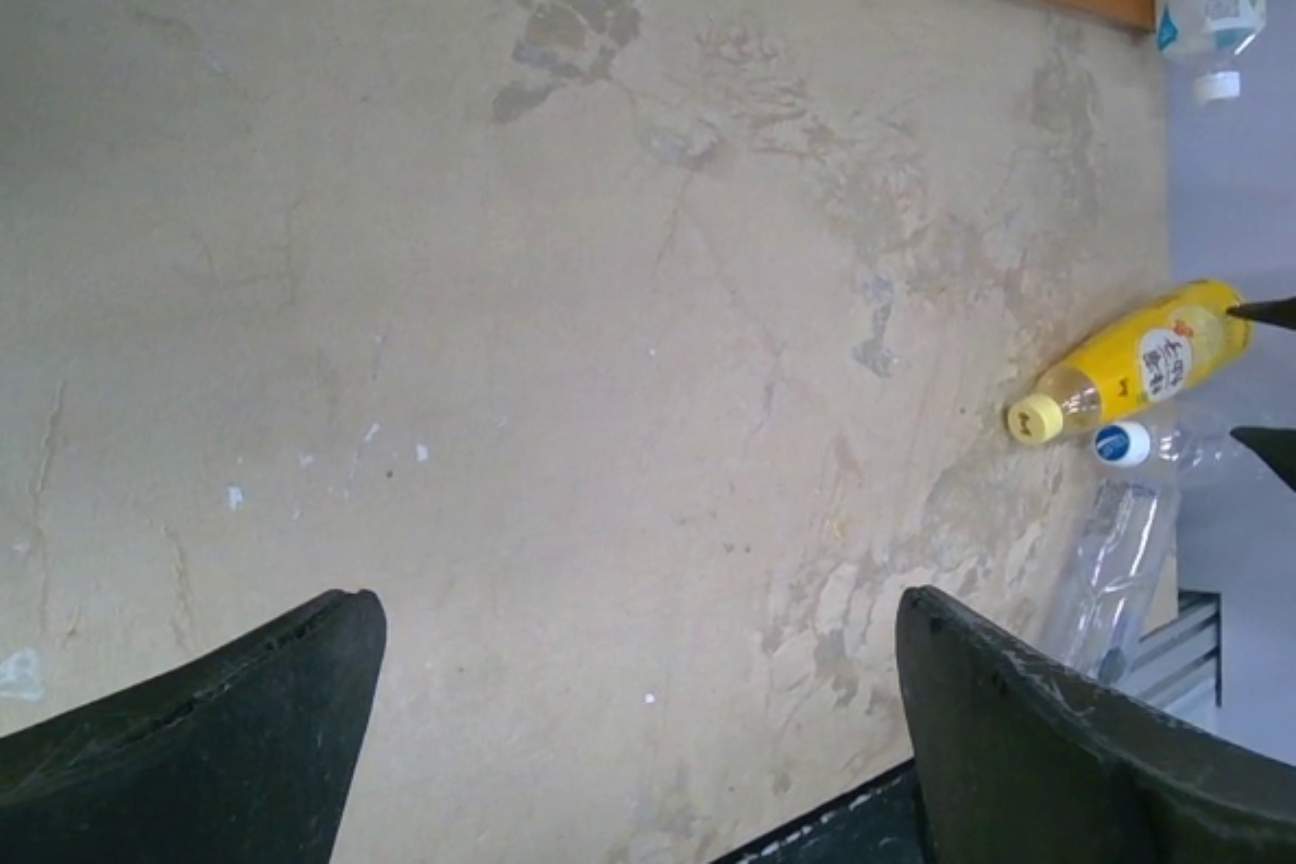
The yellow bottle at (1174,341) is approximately 5.7 centimetres in width.
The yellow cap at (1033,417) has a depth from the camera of 58.8 centimetres.
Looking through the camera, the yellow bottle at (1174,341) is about 62.0 centimetres away.
